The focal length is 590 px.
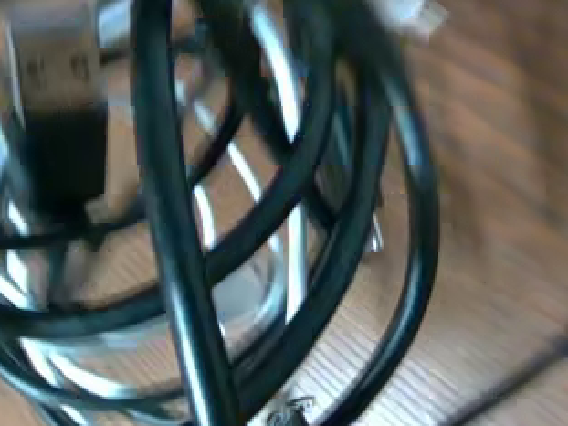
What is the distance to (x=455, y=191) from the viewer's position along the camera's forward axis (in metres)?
0.210

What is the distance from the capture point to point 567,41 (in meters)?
0.206

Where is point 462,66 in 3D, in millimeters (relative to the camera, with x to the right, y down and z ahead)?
(63, -52, 219)

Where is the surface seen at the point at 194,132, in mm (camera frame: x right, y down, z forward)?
(-39, -34, 255)

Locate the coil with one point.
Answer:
(128, 205)

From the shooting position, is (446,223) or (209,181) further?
(209,181)

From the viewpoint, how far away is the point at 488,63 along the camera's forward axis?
0.216m

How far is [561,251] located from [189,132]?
0.494 feet

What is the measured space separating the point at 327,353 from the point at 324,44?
130mm

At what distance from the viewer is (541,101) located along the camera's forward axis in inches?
8.06

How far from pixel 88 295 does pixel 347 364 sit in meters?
0.131

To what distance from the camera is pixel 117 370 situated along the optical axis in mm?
249

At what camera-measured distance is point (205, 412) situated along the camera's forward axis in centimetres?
7.5

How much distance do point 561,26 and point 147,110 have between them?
17.2 centimetres

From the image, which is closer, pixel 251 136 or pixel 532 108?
pixel 532 108

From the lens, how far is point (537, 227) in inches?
7.70

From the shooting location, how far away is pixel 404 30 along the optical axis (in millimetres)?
233

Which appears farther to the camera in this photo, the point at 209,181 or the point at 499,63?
the point at 209,181
